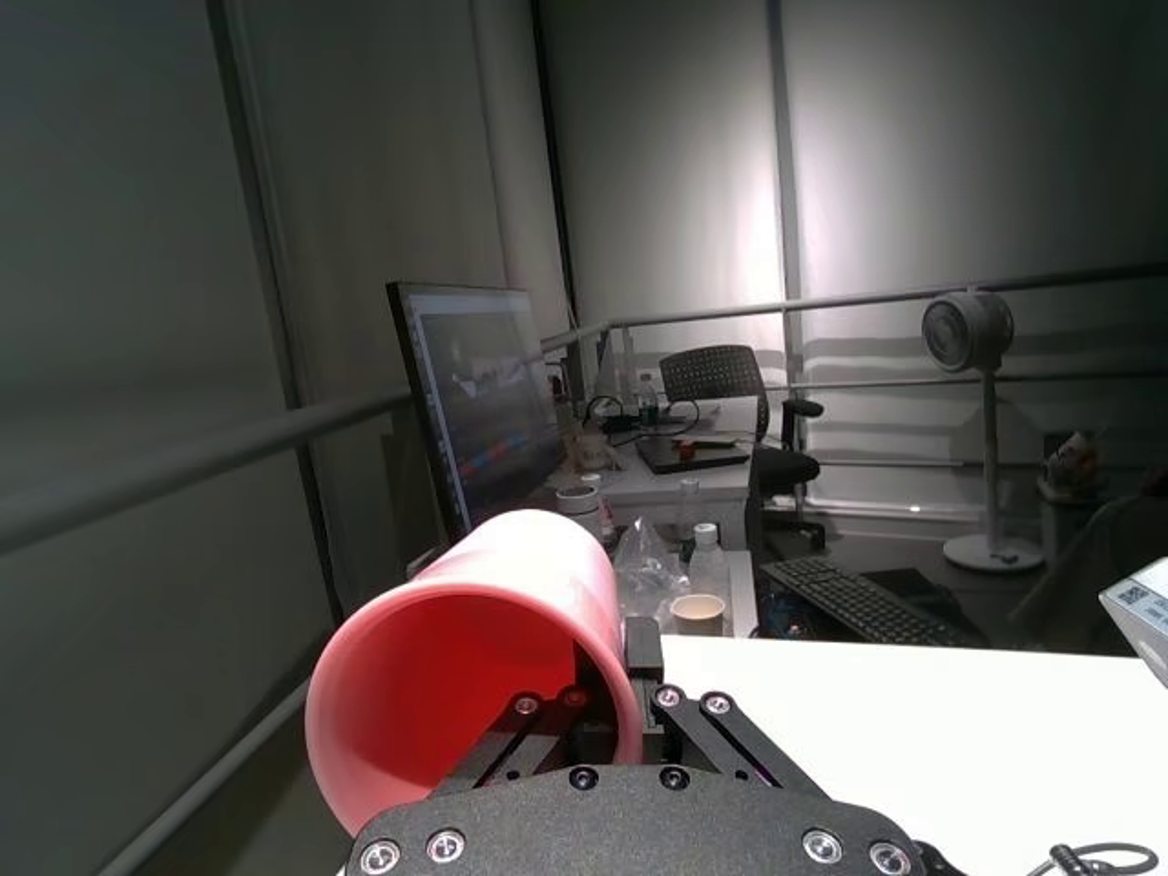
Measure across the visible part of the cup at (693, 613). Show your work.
Physical size ≈ 7.2 cm
Edges: (670, 612), (723, 615)
Size in the image = √((723 − 670)² + (615 − 612)²) = 53 px
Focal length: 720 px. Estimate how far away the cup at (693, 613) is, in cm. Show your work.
Depth = focal length × physical size / size in the image = 720 × 7.2 / 53 = 97.8 cm
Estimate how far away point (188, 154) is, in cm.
106.1
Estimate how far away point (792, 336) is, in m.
2.979
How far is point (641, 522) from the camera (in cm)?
119.2
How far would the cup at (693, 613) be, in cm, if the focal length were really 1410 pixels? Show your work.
Depth = focal length × physical size / size in the image = 1410 × 7.2 / 53 = 191.5 cm
